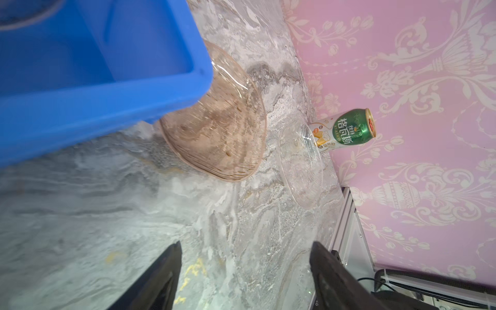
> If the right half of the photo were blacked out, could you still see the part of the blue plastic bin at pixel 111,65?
yes
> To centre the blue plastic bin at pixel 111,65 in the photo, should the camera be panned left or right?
left
